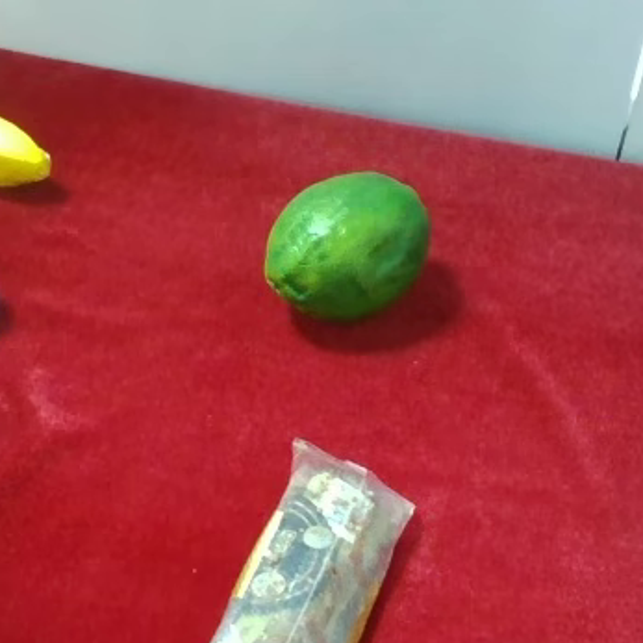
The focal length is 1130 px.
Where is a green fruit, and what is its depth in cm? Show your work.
Location: (347, 241)
Edge pixels: (267, 245), (427, 245)
Size in the image = 427 − 267 = 160 px
True size ≈ 7.5 cm
Depth = focal length × true size / size in the image = 1130 × 7.5 / 160 = 53.0 cm
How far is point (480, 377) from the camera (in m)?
0.529
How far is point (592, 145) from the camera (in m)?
0.665
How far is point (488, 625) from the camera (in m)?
0.439
